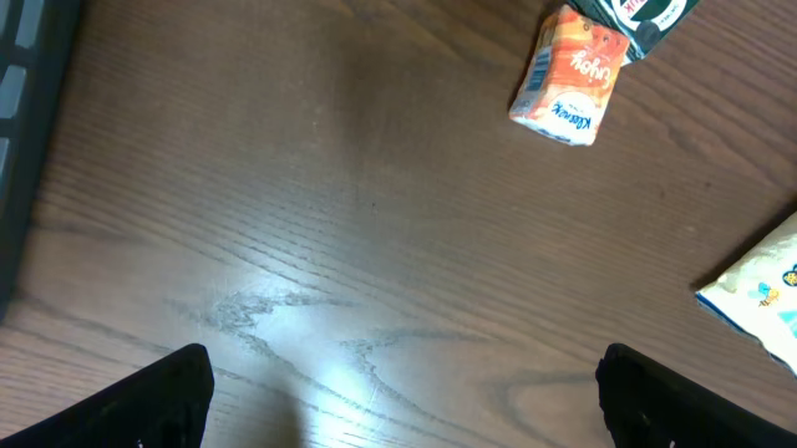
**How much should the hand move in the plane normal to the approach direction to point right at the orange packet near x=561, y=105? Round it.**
It's 0.10 metres right and 0.03 metres up.

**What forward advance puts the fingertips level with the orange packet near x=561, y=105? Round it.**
0.19 metres more.

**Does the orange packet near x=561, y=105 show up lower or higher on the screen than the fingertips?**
The orange packet near x=561, y=105 is higher in the shot.

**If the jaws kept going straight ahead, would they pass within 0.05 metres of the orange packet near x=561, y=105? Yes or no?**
No.

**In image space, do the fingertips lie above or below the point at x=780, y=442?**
The fingertips appear above the point at x=780, y=442 in the image.

